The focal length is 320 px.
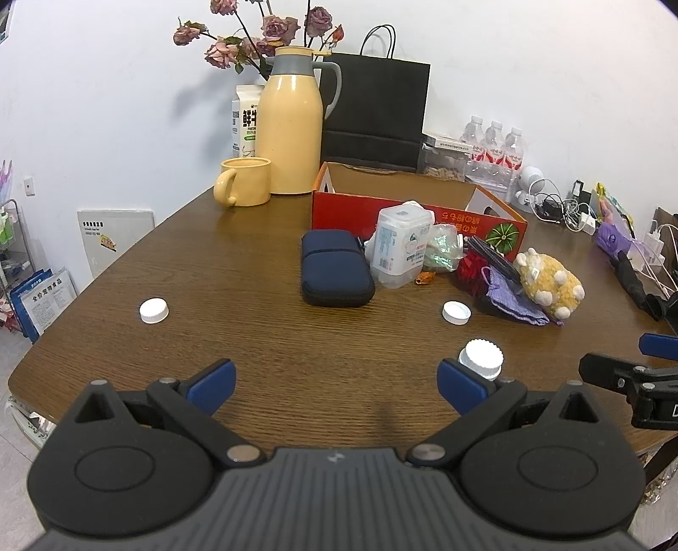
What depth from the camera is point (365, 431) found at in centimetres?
19.8

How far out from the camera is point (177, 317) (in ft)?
0.910

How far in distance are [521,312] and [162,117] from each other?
103.7 centimetres

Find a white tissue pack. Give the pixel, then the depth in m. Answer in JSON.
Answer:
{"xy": [400, 246], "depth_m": 0.326}

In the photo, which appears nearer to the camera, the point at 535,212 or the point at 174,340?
the point at 174,340

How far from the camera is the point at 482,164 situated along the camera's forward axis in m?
0.746

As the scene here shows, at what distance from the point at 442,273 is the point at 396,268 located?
8.9 cm

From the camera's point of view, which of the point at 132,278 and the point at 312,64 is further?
the point at 312,64

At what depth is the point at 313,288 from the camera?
0.996 feet

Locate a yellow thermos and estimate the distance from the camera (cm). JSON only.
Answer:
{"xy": [290, 123], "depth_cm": 55.0}

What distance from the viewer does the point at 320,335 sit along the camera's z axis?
0.279 meters

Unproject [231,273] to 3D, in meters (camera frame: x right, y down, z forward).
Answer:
(-0.123, -0.011, 0.355)

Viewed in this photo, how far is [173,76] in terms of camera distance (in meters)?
0.707

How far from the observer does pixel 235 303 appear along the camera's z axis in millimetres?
305

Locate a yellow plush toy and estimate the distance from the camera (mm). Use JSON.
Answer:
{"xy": [549, 283], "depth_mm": 286}

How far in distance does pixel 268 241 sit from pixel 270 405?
0.269 metres

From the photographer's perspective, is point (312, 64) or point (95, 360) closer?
point (95, 360)

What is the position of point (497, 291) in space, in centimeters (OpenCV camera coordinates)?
(17.5, 0.9, 31.3)

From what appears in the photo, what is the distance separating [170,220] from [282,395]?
408mm

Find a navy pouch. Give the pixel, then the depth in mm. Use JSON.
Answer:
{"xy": [335, 267], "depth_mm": 331}

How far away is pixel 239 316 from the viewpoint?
0.948ft

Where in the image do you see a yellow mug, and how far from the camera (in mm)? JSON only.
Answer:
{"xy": [244, 182], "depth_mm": 526}

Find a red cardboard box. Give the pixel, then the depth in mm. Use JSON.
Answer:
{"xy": [343, 210], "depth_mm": 420}
